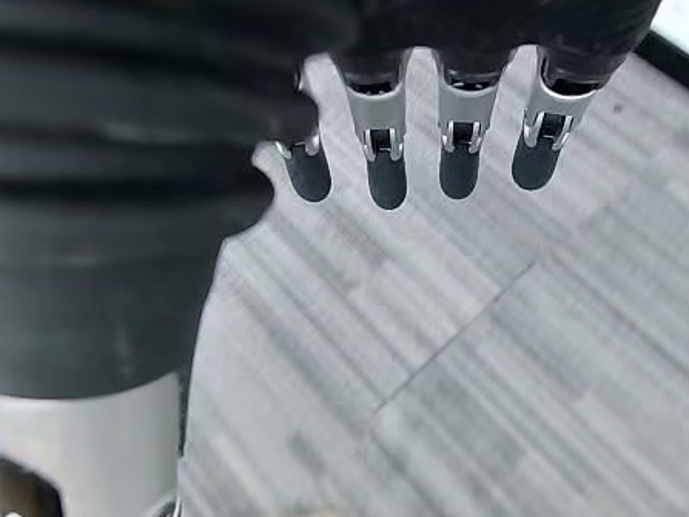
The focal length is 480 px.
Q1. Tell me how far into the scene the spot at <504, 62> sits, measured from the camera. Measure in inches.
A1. 4.8

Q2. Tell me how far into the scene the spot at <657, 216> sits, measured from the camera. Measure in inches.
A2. 24.8

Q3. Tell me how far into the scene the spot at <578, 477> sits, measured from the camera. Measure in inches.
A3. 21.0

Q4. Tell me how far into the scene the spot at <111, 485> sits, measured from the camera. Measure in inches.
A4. 3.4

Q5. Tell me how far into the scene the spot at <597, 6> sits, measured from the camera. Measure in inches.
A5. 2.8

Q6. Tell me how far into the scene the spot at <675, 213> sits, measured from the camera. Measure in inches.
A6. 24.7

